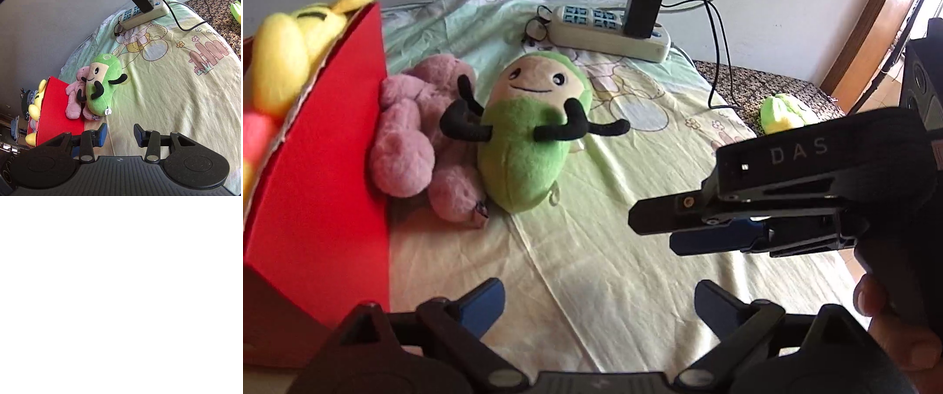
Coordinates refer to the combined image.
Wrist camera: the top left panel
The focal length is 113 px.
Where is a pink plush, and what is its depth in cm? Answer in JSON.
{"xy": [75, 96], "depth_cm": 26.8}
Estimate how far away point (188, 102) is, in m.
0.147
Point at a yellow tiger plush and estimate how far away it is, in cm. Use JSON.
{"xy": [37, 99], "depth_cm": 21.9}
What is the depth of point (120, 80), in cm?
19.4
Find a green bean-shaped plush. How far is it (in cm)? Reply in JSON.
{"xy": [102, 87], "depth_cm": 19.4}
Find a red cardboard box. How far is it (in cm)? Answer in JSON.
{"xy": [59, 108], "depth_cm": 24.7}
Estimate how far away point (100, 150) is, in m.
0.224
